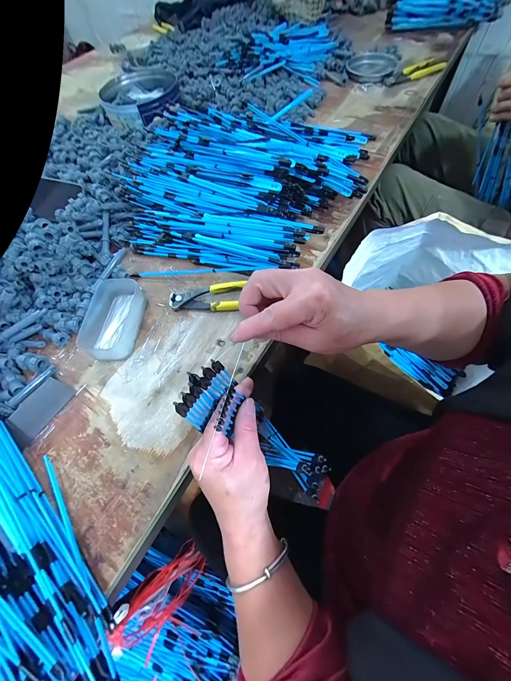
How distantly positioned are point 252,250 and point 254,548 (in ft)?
1.221

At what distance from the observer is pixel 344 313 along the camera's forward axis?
7.71 inches

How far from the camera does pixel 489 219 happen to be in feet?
1.981

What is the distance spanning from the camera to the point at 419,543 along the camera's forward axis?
174mm

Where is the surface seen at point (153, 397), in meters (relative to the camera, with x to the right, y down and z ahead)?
(-0.132, 0.074, 0.349)

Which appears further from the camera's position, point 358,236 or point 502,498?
point 358,236

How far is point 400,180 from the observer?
646 millimetres

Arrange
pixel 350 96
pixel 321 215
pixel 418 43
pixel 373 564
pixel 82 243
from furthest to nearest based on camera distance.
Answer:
1. pixel 418 43
2. pixel 350 96
3. pixel 321 215
4. pixel 82 243
5. pixel 373 564

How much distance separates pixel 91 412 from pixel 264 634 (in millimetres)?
290

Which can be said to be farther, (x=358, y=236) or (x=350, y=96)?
(x=358, y=236)

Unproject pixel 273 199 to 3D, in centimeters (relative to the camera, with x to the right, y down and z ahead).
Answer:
(2.9, -22.4, 42.7)

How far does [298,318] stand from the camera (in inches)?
7.73

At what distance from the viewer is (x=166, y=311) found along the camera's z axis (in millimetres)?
412

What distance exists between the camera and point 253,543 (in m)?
0.216

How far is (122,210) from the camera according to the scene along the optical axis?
504 millimetres

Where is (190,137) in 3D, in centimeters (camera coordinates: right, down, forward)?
(-11.0, -34.6, 45.8)

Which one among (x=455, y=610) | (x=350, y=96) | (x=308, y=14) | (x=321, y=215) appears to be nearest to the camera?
(x=455, y=610)

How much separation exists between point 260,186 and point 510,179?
57.3 centimetres

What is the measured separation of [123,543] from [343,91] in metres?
1.052

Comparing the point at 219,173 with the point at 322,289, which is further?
the point at 219,173

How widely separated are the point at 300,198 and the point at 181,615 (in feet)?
2.678

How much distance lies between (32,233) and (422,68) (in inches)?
39.30

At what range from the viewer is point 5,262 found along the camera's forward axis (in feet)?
1.331
